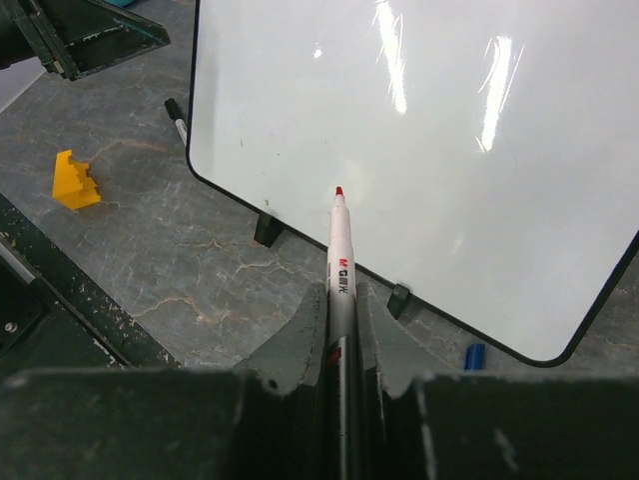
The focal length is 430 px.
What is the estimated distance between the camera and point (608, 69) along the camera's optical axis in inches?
9.35

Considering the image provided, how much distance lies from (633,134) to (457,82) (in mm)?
113

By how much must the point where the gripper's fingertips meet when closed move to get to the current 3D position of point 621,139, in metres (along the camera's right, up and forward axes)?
(0.170, 0.078, 0.093)

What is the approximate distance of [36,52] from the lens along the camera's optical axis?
14.03 inches

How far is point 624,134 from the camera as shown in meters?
0.241

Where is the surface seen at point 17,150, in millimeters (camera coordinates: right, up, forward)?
(-410, 122, 613)

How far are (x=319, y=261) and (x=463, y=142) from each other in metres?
0.187

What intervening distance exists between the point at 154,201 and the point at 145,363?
184 mm

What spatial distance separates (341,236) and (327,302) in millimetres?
41

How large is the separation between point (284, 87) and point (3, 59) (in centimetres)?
23.2

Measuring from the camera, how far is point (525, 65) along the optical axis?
26.3cm

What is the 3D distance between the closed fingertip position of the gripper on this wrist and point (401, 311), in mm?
243

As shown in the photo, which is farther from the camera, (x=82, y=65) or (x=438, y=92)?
(x=82, y=65)

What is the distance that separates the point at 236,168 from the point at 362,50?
0.600 feet

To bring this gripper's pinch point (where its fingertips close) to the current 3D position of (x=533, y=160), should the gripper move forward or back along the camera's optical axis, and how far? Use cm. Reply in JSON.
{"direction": "forward", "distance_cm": 12.6}

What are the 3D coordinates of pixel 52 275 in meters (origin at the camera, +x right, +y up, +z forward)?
(-0.305, -0.041, 0.512)

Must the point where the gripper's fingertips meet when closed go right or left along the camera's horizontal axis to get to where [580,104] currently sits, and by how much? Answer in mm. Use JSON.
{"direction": "right", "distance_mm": 150}

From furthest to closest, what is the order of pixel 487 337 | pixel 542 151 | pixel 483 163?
1. pixel 487 337
2. pixel 483 163
3. pixel 542 151

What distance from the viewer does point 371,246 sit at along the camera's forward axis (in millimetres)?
374

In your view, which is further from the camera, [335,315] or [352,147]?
[352,147]

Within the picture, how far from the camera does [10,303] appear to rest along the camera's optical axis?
488mm

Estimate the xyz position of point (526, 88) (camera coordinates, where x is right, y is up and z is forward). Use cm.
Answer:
(13.3, 9.7, 26.6)

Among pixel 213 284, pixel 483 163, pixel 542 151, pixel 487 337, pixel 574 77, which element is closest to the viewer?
pixel 574 77

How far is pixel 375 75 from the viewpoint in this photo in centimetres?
32.5

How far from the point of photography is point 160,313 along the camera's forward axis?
45.0 cm

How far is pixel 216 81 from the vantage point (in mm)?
428

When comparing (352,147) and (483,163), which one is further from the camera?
(352,147)
